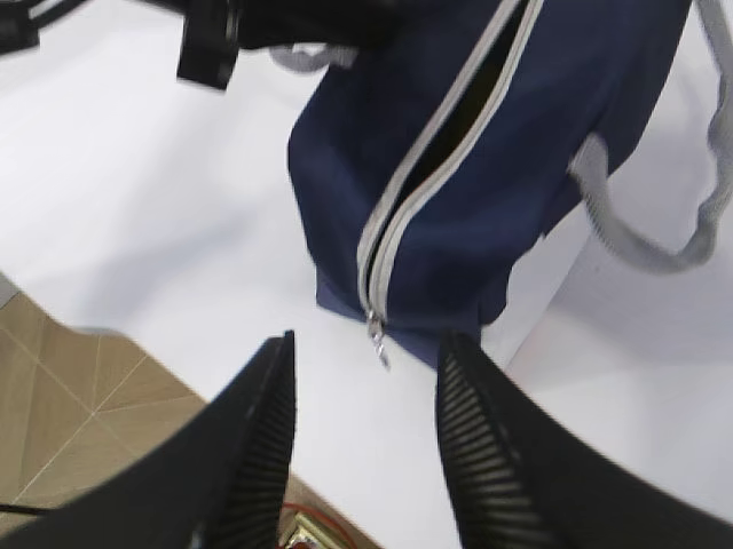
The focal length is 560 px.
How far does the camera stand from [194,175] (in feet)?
1.659

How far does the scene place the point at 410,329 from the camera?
315mm

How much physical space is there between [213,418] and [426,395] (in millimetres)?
314

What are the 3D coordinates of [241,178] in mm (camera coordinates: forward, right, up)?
(496, -113, 66)

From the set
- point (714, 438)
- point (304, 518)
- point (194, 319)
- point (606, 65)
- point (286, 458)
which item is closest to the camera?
point (286, 458)

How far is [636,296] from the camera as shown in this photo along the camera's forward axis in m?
0.398

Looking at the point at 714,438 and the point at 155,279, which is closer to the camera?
the point at 714,438

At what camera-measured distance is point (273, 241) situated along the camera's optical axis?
0.461 metres

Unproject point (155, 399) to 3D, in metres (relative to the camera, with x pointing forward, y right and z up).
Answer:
(1.179, -0.446, -0.306)

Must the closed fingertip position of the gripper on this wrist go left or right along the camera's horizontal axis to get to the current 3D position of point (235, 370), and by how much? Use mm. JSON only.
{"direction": "left", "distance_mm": 96}

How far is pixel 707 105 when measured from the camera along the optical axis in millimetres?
475

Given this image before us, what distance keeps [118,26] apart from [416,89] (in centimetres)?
50.7

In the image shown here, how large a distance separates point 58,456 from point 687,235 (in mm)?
1211

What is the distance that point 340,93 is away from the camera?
0.894 ft

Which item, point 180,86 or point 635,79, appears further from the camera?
point 180,86

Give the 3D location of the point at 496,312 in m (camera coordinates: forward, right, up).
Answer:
(0.279, 0.063, -0.030)

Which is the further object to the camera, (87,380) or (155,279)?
(87,380)

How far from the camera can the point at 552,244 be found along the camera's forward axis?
42.7cm

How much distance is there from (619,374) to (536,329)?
5.8cm

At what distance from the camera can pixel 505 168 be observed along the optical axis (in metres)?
0.239

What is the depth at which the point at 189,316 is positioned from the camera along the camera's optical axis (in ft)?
1.432

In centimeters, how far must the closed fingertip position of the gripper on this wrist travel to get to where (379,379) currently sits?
28.1

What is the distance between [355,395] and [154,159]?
0.296 m

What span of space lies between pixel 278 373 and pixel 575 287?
1.141 feet

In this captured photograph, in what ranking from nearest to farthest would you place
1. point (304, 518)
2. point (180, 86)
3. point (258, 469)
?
point (258, 469) → point (180, 86) → point (304, 518)

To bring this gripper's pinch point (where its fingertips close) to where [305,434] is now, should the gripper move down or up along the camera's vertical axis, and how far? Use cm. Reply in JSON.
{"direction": "down", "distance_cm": 9.8}

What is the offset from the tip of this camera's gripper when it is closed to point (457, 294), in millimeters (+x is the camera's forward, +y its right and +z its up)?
(131, 41, 7)
